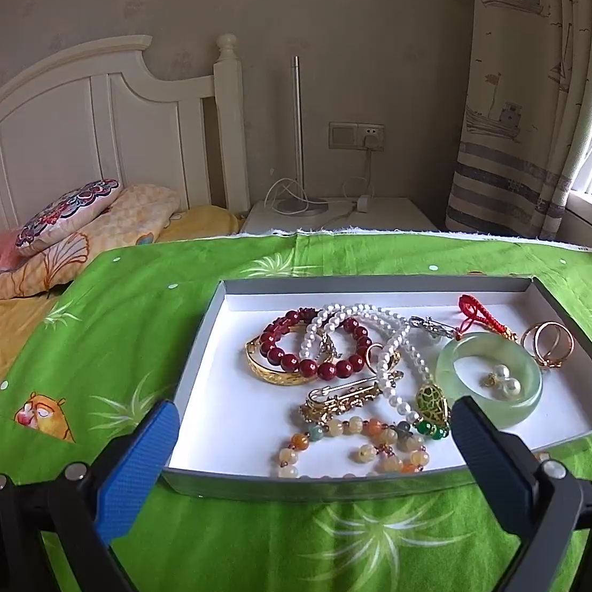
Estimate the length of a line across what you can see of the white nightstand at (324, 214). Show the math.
Physical size ≈ 51.6 cm
Endpoints: (247, 216), (423, 213)
Size in pixels = √((423 - 247)² + (216 - 213)²) = 176 px
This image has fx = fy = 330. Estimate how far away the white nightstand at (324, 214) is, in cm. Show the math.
Distance from the camera = focal length × physical size / size in pixels = 330 × 51.6 / 176 = 96.8 cm
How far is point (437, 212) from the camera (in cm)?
107.4
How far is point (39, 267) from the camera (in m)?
0.628
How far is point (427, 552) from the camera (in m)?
0.122
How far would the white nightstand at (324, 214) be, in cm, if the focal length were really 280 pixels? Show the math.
Distance from the camera = focal length × physical size / size in pixels = 280 × 51.6 / 176 = 82.1 cm
